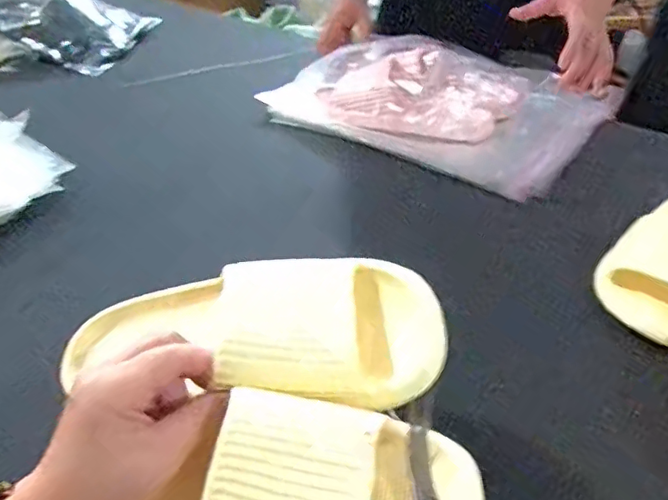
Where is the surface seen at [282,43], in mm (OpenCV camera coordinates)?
(-116, -464, 1306)

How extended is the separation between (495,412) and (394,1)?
78.1 centimetres

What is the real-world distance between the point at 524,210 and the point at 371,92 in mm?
252

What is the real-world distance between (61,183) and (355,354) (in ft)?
1.529

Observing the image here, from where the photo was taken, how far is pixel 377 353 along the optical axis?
1.116ft

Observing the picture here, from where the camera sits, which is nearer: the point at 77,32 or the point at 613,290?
the point at 613,290

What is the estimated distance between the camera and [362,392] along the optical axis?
0.326 m

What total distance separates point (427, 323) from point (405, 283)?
3.1cm

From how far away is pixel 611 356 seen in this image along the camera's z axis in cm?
53.4

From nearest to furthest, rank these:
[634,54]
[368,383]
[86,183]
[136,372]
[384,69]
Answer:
1. [136,372]
2. [368,383]
3. [86,183]
4. [384,69]
5. [634,54]

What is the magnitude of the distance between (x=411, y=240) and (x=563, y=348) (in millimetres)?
210

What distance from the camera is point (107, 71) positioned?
3.179ft

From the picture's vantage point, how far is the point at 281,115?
32.00 inches

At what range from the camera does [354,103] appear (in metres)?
0.774

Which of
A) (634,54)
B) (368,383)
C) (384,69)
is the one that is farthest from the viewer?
(634,54)

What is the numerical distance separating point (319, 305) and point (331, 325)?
0.050ft

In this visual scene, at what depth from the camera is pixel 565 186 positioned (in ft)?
2.206

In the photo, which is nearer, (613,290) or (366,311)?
(366,311)

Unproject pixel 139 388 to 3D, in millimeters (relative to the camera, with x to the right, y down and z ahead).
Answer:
(-97, 69, 291)

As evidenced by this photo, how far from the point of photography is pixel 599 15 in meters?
0.698

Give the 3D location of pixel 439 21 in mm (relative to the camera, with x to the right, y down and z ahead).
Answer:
(188, -407, 1035)

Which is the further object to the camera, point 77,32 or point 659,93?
point 659,93

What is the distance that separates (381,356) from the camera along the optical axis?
340 mm
